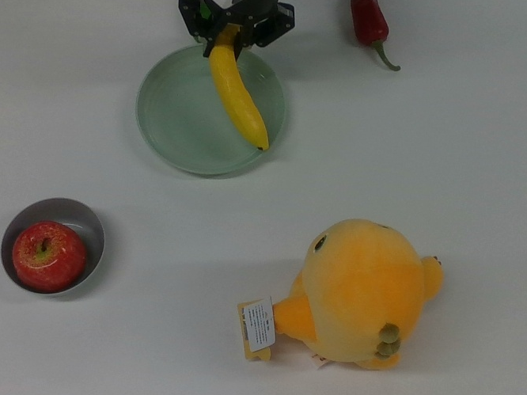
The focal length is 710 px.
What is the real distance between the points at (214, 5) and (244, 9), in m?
0.052
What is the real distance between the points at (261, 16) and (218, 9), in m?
0.050
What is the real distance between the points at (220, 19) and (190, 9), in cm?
3.5
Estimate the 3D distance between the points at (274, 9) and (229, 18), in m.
0.052
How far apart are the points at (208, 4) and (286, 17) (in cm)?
9.2
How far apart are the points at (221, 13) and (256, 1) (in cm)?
6.1
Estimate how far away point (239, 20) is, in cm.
80.2
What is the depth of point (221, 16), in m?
0.782
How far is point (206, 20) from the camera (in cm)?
82.8
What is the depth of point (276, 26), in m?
0.813
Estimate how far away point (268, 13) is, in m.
0.791
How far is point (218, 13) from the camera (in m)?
0.790
